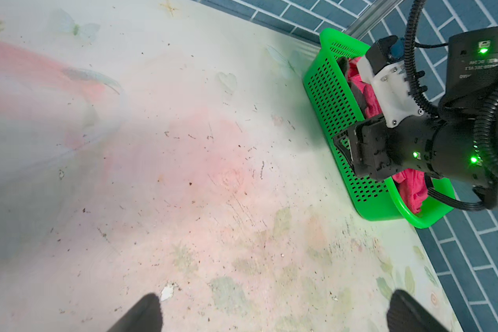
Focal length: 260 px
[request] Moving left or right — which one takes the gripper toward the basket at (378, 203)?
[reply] right
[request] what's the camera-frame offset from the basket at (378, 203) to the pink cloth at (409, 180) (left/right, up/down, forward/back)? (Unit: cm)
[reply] right 3.8 / up 3.8 / back 2.6
